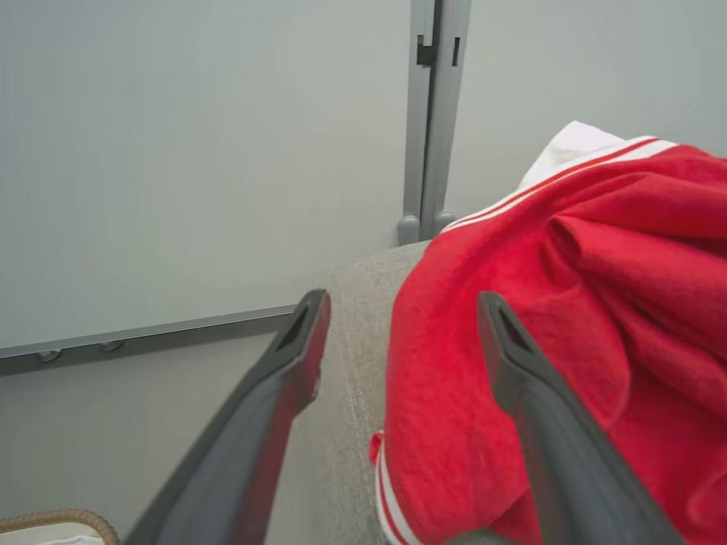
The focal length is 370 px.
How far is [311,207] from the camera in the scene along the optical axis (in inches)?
22.95

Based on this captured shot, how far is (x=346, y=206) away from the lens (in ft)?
1.946

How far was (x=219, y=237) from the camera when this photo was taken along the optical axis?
0.581 m

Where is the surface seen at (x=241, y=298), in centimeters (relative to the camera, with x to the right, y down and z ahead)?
(-21.0, 4.6, 65.5)

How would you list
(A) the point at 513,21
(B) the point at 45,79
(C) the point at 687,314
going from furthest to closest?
(A) the point at 513,21 > (B) the point at 45,79 > (C) the point at 687,314

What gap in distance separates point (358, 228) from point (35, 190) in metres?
0.435

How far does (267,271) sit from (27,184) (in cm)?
32.7

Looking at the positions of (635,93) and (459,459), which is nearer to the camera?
(459,459)

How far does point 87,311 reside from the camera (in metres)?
0.606

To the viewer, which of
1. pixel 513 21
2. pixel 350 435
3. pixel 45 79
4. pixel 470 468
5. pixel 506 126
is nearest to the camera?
pixel 470 468

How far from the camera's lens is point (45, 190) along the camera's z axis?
0.491m

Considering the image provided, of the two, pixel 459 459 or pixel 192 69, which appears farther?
pixel 192 69

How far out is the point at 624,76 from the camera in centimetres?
55.2

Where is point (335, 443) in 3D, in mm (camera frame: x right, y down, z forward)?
(-18, 108, 235)

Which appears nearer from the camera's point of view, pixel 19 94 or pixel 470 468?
pixel 470 468

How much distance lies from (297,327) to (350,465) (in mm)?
154

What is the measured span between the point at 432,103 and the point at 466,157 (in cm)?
10.4

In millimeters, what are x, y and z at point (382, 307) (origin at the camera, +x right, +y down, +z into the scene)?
(15, 27, 286)

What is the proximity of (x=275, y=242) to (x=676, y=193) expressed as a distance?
549 mm

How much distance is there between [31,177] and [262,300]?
1.149ft

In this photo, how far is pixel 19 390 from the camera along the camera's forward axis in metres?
0.641

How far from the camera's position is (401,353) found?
15.1 cm

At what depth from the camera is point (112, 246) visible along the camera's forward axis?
553 millimetres
